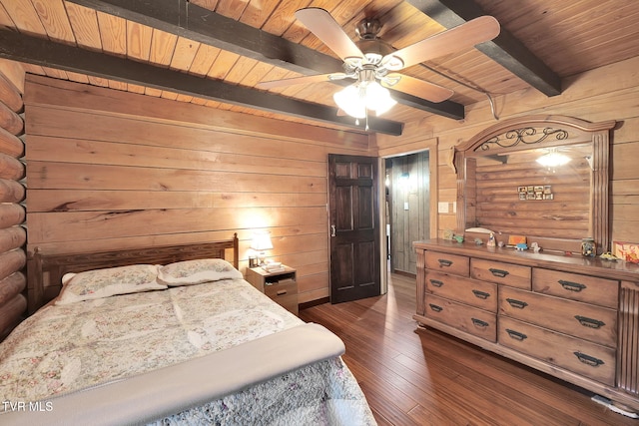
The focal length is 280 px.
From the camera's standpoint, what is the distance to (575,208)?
7.76 ft

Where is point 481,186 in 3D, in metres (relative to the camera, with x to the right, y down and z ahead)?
(1.75, -0.29, 3.02)

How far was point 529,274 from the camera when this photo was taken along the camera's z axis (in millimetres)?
2215

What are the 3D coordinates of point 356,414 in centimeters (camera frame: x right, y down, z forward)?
(18, 95, 131)

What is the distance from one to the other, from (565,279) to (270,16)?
2642 mm

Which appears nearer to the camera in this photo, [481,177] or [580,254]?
[580,254]

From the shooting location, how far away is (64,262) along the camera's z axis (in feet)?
7.77

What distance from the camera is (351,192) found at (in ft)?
13.0

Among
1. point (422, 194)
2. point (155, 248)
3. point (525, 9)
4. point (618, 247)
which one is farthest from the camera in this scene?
point (422, 194)

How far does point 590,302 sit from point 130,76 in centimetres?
364

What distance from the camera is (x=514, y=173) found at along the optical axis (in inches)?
108

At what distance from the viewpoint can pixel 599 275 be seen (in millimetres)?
1883

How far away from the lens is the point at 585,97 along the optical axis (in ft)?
7.61

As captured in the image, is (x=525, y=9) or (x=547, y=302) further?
(x=547, y=302)

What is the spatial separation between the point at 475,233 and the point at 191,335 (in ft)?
9.29

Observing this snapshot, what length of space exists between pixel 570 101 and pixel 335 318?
10.2 feet

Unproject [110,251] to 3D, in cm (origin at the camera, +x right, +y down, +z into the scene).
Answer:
(-189, 35, 253)

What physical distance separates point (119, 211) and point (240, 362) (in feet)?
7.20

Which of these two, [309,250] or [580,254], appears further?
[309,250]

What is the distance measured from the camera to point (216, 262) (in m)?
2.77

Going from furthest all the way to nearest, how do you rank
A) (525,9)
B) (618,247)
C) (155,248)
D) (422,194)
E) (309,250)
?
(422,194)
(309,250)
(155,248)
(618,247)
(525,9)

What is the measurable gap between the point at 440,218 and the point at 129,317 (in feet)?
10.5

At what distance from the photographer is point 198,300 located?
2.15 meters
